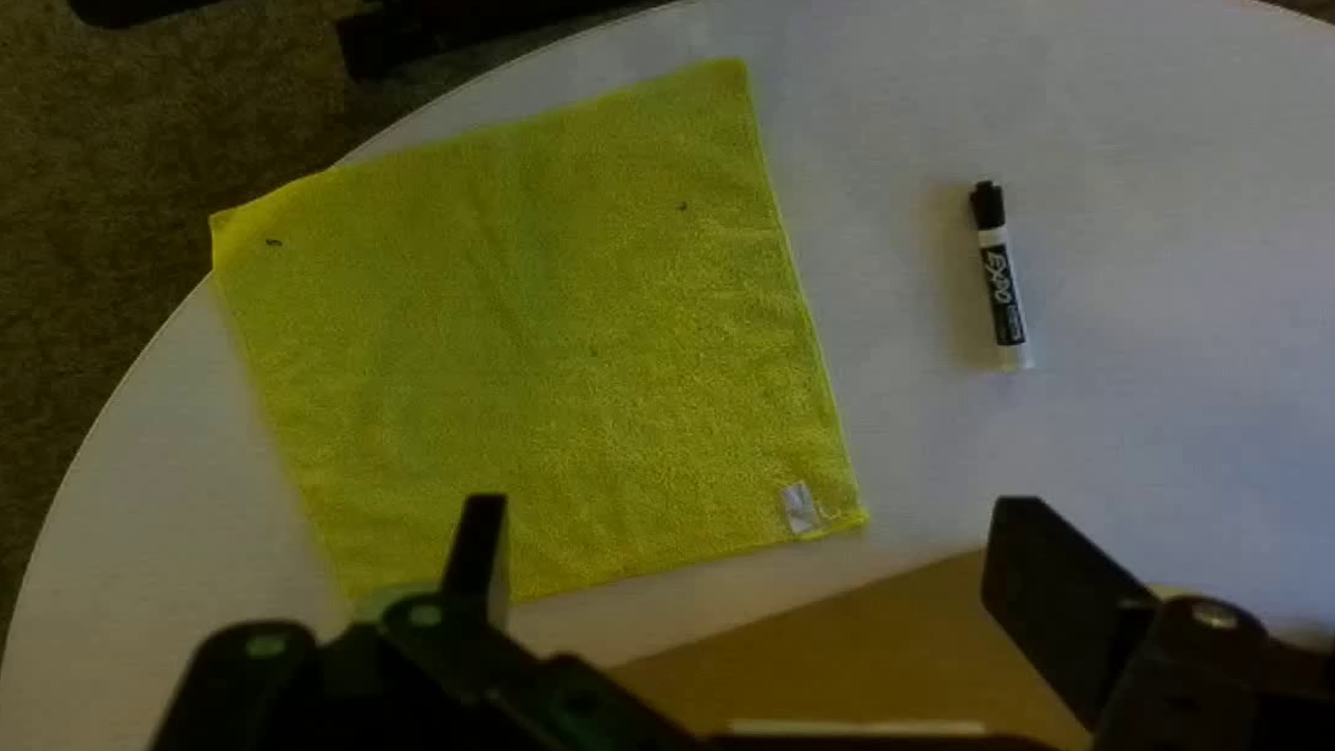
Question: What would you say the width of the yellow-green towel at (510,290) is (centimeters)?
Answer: Approximately 36.8 cm.

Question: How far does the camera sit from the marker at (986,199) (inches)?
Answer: Its depth is about 21.9 in.

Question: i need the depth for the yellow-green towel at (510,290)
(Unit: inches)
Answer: Close to 23.1 in.

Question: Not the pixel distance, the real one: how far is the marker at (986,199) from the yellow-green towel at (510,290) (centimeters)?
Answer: I'd say 30.5 cm.

